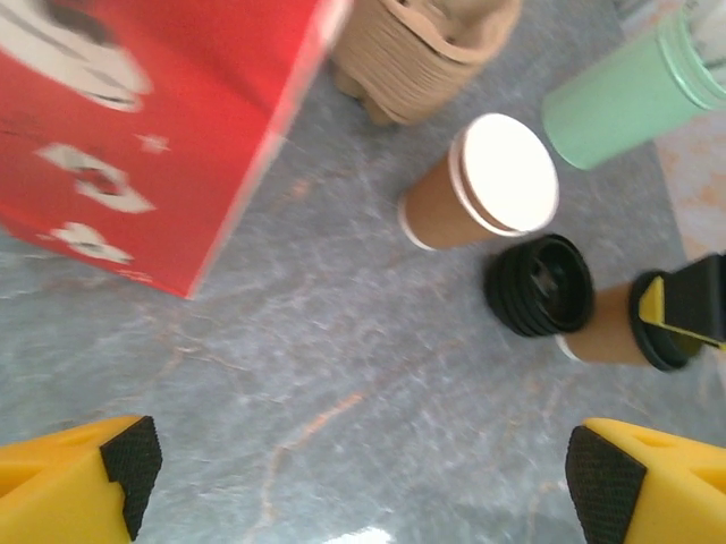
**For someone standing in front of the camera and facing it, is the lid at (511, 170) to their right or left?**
left

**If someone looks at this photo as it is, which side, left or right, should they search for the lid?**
right

